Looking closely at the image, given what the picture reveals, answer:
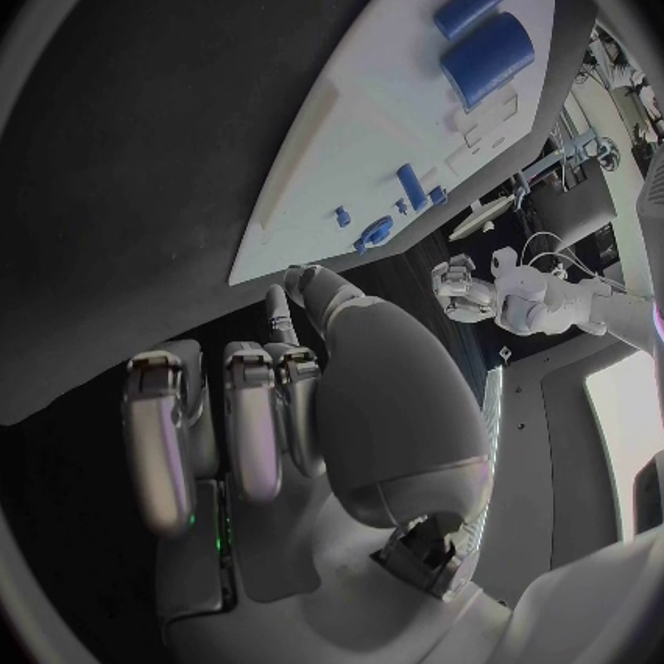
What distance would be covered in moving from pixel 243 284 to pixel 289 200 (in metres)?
0.164

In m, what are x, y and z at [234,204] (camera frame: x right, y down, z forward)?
(-0.071, -0.073, 0.131)

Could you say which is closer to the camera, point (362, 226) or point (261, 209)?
point (261, 209)

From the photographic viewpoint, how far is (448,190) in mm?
325

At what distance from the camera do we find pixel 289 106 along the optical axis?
85 mm

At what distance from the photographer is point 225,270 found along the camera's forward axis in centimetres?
20.4

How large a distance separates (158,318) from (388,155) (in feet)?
0.883

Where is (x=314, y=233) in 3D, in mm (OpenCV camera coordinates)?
(-21, -92, 233)

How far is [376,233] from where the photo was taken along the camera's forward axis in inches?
12.75

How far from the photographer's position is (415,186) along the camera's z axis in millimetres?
163

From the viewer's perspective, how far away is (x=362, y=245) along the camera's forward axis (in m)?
0.344

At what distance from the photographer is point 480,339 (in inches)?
109.99

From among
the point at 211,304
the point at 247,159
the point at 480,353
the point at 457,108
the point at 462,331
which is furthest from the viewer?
the point at 480,353

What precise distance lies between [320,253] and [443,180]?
215 mm

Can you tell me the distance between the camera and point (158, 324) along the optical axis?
0.660ft

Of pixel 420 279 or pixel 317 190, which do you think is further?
pixel 420 279

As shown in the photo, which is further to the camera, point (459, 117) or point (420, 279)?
point (420, 279)

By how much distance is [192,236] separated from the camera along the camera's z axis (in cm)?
12.9

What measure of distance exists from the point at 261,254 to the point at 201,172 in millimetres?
120

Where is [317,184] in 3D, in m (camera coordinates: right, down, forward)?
(-0.010, -0.082, 0.131)

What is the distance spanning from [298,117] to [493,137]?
10.65 inches

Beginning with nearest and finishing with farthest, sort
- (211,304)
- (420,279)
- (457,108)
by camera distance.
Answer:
(457,108) < (211,304) < (420,279)

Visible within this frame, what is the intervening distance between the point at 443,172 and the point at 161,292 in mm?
364
